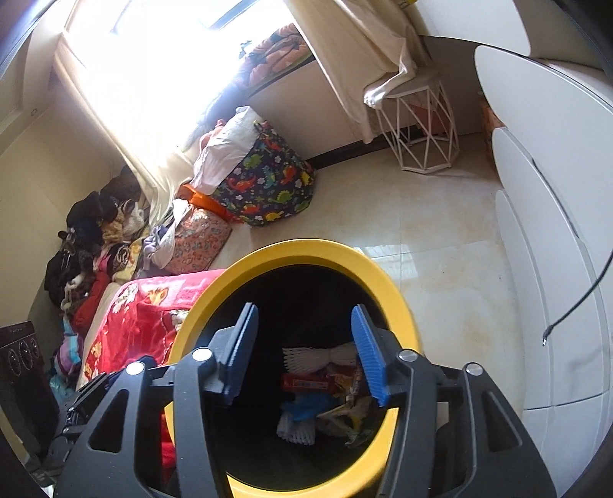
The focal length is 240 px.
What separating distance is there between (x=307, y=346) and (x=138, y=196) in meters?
1.890

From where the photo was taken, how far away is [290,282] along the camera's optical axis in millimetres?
269

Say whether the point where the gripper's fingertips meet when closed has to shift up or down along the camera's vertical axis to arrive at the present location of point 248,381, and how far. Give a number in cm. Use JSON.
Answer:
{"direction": "down", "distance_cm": 15.2}

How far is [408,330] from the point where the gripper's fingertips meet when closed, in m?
0.068

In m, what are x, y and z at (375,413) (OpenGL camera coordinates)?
(0.100, -0.232, -0.265)

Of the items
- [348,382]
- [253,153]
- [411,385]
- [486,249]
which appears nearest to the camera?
[411,385]

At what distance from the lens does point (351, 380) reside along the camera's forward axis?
0.300m

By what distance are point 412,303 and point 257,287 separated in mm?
555

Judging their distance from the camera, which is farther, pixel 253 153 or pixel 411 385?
pixel 253 153

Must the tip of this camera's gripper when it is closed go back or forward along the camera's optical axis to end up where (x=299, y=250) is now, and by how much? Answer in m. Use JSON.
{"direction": "forward", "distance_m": 0.112}

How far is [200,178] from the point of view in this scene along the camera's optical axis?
1053 millimetres

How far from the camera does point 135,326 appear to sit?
38.2 cm

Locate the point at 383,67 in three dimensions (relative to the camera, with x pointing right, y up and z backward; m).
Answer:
(0.342, 0.799, -0.746)

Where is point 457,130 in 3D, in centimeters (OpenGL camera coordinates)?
(77.5, 61.7, -88.9)

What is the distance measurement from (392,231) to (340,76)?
28.42 inches

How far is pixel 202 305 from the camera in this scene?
26.8 cm

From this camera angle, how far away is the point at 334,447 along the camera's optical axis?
262 mm

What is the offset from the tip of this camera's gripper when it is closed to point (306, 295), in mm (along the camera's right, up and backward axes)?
(1, -17, -150)

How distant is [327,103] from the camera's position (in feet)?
3.576

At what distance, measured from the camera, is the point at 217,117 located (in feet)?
3.928

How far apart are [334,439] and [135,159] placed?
1967 mm

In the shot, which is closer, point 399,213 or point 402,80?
point 402,80

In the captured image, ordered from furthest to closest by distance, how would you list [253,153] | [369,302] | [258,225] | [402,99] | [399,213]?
[258,225] → [253,153] → [399,213] → [402,99] → [369,302]

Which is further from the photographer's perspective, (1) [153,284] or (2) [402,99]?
(2) [402,99]

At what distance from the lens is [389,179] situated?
1.056m

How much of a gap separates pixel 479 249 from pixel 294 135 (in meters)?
1.158

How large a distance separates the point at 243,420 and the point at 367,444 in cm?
18.8
